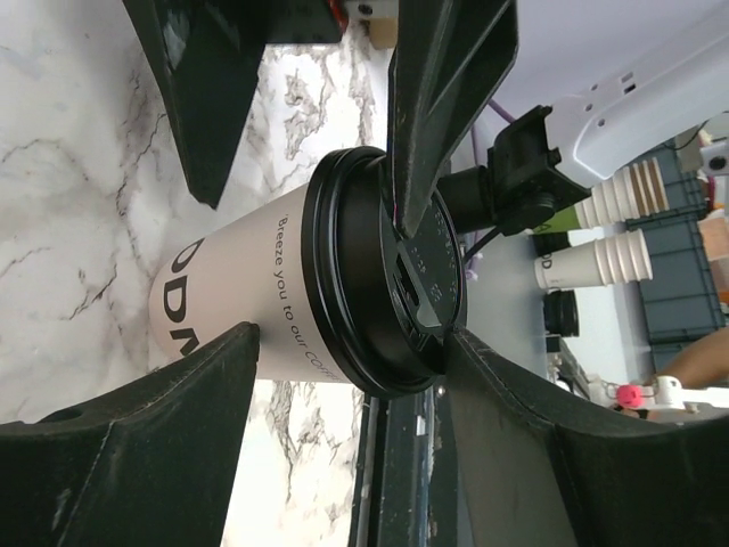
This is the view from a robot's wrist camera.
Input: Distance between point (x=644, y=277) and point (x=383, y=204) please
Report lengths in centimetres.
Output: The distance is about 77.1cm.
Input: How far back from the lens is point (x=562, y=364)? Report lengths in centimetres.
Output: It's roughly 83.7cm from the lens.
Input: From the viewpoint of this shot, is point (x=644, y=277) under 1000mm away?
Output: Yep.
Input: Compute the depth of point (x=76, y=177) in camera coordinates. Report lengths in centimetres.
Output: Close to 17.8cm.
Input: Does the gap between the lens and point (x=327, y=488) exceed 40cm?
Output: Nope.
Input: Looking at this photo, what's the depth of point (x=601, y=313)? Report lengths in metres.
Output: 1.705m, roughly.
